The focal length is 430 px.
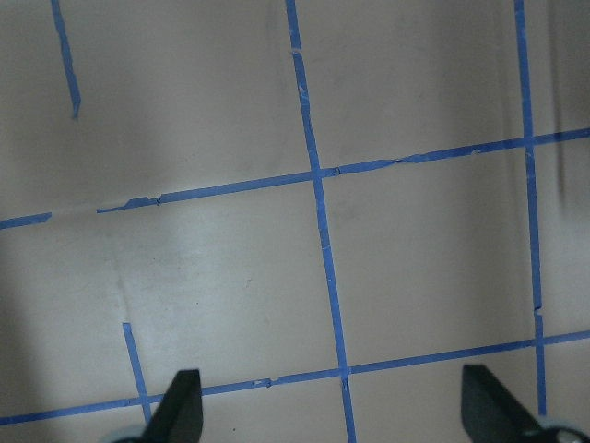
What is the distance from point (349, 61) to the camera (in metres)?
0.455

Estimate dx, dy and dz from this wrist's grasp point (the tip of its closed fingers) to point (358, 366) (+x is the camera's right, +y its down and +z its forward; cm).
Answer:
(5.9, 12.0, 35.7)

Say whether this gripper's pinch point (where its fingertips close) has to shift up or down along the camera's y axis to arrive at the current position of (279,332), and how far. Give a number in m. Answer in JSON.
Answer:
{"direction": "down", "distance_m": 0.076}

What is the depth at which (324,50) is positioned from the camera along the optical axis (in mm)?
453

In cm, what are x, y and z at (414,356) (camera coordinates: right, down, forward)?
(13.8, 16.7, 51.5)

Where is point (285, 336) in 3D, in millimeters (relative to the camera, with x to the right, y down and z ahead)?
(-18, 141, 509)

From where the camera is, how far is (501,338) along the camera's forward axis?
0.512 m

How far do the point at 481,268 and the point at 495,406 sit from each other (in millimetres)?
407

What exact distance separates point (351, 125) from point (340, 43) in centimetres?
8.6

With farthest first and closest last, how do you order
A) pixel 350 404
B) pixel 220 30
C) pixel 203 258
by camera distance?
1. pixel 350 404
2. pixel 203 258
3. pixel 220 30

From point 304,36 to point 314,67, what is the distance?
3.4 cm

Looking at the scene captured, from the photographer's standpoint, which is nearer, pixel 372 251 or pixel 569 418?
pixel 372 251

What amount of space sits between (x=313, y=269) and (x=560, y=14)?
0.383 m

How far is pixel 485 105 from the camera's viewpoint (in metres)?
0.464

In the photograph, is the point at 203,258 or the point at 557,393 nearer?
the point at 203,258

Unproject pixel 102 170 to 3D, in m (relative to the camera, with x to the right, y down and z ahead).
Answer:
(-0.219, -0.054, 0.473)

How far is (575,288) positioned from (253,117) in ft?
1.392

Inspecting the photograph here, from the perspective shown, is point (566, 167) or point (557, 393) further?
point (557, 393)

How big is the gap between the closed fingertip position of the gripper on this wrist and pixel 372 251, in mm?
341

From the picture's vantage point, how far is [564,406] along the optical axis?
528mm

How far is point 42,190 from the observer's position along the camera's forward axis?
0.476m

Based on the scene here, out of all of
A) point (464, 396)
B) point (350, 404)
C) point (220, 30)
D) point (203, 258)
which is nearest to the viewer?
point (464, 396)

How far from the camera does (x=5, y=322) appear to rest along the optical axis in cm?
50.3

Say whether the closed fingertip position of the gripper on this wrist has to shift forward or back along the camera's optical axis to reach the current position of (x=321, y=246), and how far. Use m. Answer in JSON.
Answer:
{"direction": "forward", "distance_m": 0.331}

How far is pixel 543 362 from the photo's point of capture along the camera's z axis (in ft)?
1.699

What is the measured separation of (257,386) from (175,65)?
0.382 metres

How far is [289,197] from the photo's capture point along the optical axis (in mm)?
480
